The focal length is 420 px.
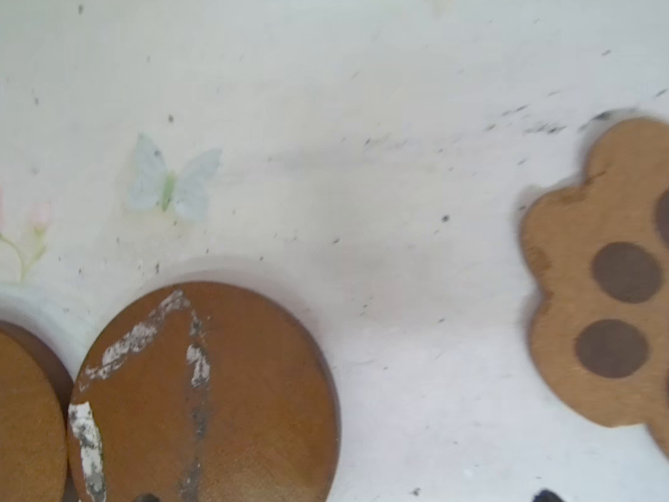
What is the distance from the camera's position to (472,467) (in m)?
0.151

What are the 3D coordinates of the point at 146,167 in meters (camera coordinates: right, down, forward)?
(-0.082, -0.033, 0.190)

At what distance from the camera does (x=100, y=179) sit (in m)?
0.192

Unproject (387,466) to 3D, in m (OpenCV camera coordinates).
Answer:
(0.020, 0.078, 0.156)

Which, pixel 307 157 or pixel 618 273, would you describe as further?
pixel 307 157

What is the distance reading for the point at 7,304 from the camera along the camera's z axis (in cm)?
19.1

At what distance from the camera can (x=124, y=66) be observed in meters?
0.198

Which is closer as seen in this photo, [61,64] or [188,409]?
[188,409]

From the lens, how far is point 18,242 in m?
0.194

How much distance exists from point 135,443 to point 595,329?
0.585 ft

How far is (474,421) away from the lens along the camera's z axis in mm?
153

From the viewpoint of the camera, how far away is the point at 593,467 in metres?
0.145

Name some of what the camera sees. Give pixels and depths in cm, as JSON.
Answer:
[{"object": "scuffed brown disc", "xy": [204, 434], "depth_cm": 15.8}]

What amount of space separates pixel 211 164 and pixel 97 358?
3.45 inches

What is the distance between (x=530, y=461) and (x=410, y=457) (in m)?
0.044

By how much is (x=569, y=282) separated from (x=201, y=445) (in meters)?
0.150

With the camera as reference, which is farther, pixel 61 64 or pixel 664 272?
pixel 61 64

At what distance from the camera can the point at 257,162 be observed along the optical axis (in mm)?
182
